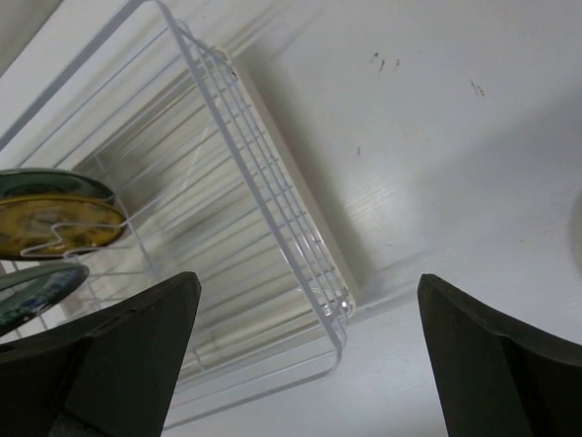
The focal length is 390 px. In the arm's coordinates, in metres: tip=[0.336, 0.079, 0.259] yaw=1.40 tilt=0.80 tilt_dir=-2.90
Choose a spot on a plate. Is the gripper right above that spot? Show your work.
Plate: pixel (30, 291)
Going straight down, the gripper lands at: (413, 217)
Offset right in the image ≈ -0.294 m
Offset up in the image ≈ -0.059 m
Image right, in the arm's axes = (cos(yaw), sin(yaw)) = (cos(1.40), sin(1.40)) = (0.170, 0.985)
Image up, in the arm's axes = (-sin(yaw), cos(yaw)) = (-0.985, 0.170)
Move = offset right × image right + offset up × image up = -0.294 × (0.170, 0.985) + (-0.059) × (-0.985, 0.170) = (0.008, -0.300) m
Goal = tip + move = (0.336, 0.079) + (0.008, -0.300) = (0.344, -0.221) m
Distance to move = √(0.008² + (-0.300)²) = 0.300 m
Lined up (within 0.02 m)? 0.300 ≥ 0.02, so no
